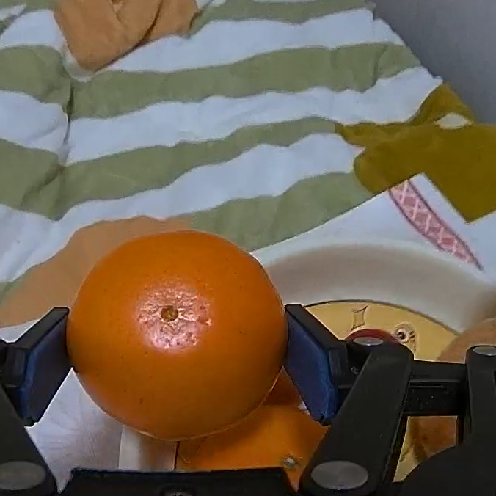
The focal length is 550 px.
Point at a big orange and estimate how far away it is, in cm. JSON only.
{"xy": [176, 329], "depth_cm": 12.2}
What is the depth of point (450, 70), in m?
0.850
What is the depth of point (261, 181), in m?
0.494
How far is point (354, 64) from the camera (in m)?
0.678
